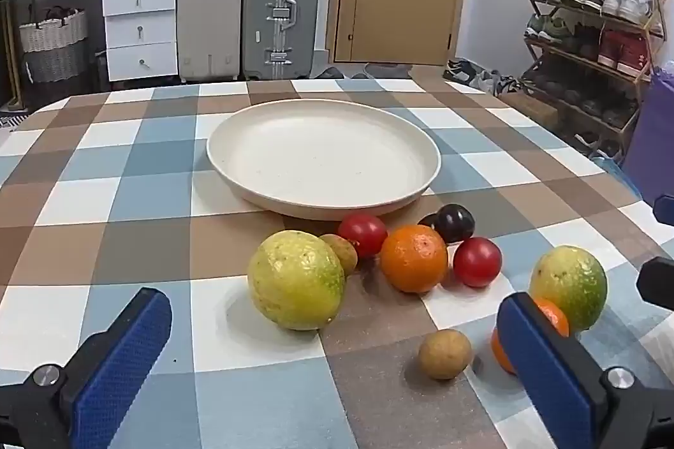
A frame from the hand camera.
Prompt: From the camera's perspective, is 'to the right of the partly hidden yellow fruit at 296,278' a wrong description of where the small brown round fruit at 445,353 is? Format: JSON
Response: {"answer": "no"}

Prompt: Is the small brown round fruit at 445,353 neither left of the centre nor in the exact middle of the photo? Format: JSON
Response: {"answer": "yes"}

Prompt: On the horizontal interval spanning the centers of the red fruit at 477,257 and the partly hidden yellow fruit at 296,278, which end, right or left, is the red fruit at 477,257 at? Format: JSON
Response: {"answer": "right"}

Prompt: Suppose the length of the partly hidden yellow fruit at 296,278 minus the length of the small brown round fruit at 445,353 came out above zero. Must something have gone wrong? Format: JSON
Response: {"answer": "no"}

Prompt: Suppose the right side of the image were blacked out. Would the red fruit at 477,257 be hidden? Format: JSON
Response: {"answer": "yes"}

